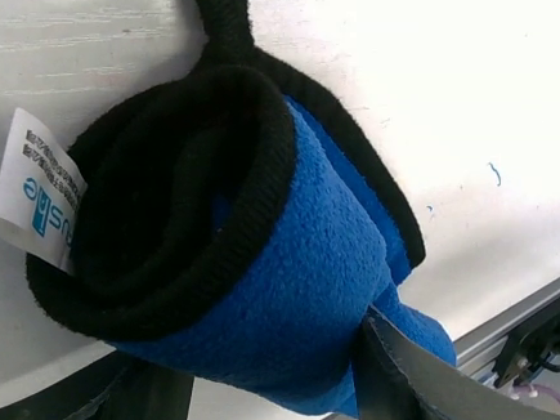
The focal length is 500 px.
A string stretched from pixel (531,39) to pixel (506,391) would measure 14.7 inches.
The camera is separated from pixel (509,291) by 13.3 inches.
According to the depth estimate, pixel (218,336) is 3.5 inches from the camera.
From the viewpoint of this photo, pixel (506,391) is 18.0 inches away.
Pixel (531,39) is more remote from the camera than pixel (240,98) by 3.5 inches.
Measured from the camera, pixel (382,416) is 3.6 inches away.
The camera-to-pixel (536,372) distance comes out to 18.5 inches.
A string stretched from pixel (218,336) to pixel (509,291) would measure 12.0 inches.
